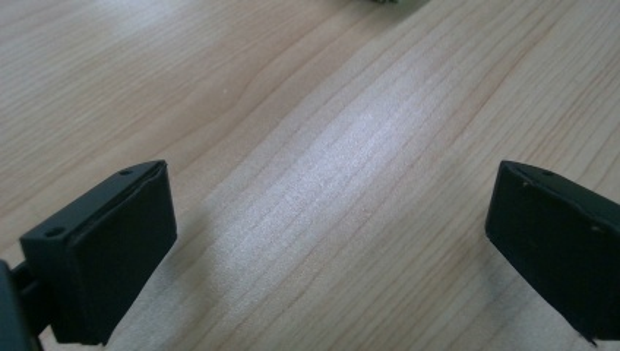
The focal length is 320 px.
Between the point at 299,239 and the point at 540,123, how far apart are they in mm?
102

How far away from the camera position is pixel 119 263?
0.064 meters

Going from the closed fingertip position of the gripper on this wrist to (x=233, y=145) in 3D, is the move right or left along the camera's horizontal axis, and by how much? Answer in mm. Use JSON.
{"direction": "left", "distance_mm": 38}

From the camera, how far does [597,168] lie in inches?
4.47

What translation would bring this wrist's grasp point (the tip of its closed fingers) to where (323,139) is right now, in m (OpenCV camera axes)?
(-0.005, -0.015, 0.006)

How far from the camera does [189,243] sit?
0.335 feet

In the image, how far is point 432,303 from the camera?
95mm

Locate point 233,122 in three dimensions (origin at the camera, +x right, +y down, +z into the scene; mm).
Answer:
(-29, -20, 120)

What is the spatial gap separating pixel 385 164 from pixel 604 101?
0.095 meters

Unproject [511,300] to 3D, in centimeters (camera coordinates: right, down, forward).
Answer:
(6.1, 3.8, 9.6)

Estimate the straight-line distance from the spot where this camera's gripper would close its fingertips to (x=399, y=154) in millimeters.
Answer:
25

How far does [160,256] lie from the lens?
3.11 inches

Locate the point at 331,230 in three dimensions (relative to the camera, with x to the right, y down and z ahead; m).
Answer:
(0.007, 0.018, 0.104)

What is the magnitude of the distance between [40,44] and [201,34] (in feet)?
0.225

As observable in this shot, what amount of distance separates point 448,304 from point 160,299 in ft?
0.286

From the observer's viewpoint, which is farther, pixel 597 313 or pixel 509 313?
pixel 509 313

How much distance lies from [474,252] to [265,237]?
0.067 meters

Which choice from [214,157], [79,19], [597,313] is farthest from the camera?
[79,19]

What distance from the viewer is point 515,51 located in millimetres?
135

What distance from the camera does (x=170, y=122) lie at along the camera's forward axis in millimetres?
120

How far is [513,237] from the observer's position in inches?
3.12

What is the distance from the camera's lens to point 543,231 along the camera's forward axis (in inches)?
2.72

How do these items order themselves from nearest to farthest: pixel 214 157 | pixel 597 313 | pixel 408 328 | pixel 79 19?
pixel 597 313 → pixel 408 328 → pixel 214 157 → pixel 79 19

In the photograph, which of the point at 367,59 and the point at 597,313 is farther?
the point at 367,59

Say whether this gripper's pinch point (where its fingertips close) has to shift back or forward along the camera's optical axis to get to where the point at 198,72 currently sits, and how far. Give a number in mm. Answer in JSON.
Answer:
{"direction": "forward", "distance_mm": 18}

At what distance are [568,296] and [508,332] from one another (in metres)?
0.035

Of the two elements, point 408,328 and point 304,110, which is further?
point 304,110
